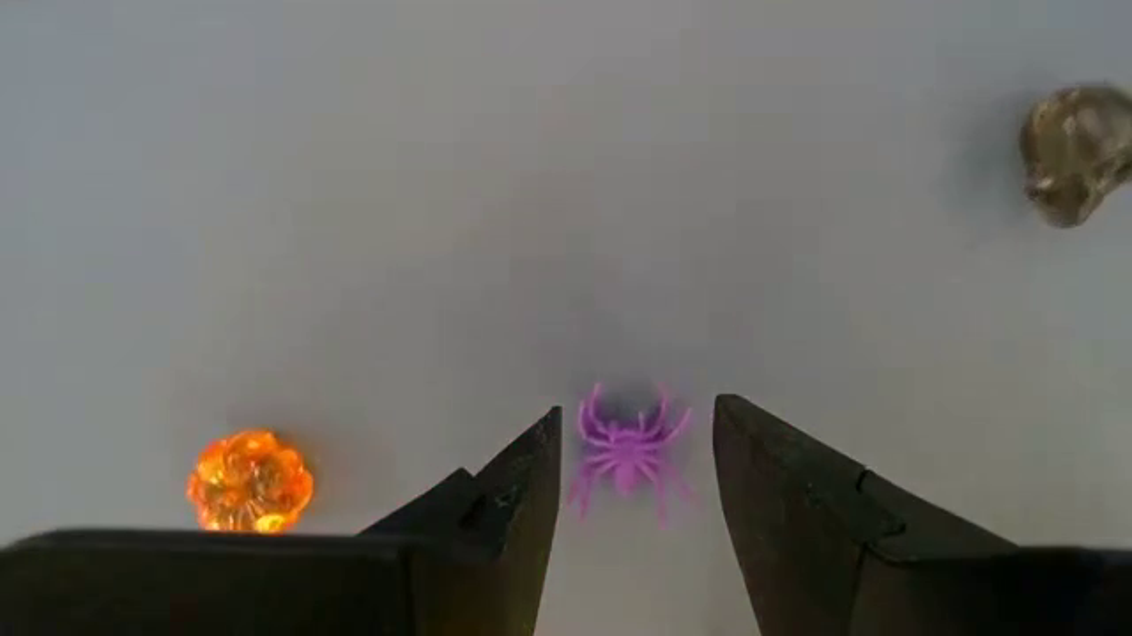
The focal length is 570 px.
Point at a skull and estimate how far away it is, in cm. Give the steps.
Pixel: (1078, 152)
Edge pixels: (1073, 87), (1073, 227)
Size in the image = 227 − 87 = 140 px
Actual size ≈ 2.7 cm
Distance = focal length × actual size ÷ size in the image = 570 × 2.7 ÷ 140 = 11.0 cm
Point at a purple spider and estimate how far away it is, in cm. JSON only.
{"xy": [623, 449], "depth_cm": 12.7}
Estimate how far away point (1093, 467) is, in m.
0.131
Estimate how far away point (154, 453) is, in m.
0.125
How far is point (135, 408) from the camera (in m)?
0.123
